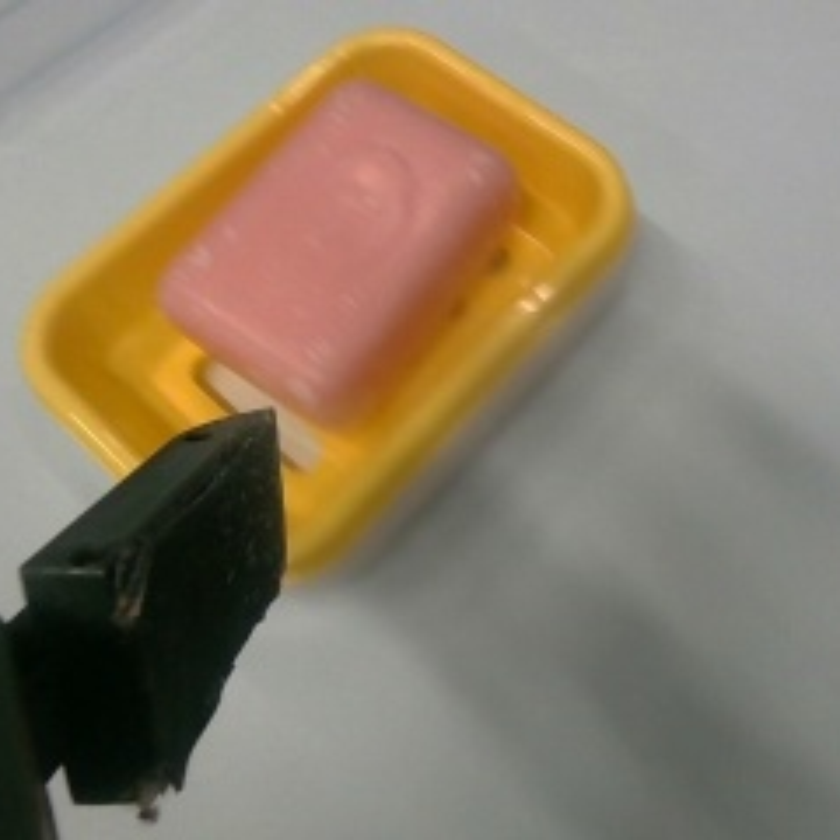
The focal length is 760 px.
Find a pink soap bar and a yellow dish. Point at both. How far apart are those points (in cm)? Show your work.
Pink soap bar: at (320, 278), depth ≈ 16.5 cm
Yellow dish: at (113, 365), depth ≈ 18.4 cm
Gap across the image ≈ 5.7 cm
Depth gap = 18.4 − 16.5 = 1.9 cm
Total distance = √(gap across the image² + depth gap²) = √(5.7² + 1.9²) = 6.0 cm
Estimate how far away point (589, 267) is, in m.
0.173
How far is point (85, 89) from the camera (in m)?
0.239
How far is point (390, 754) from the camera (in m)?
0.170
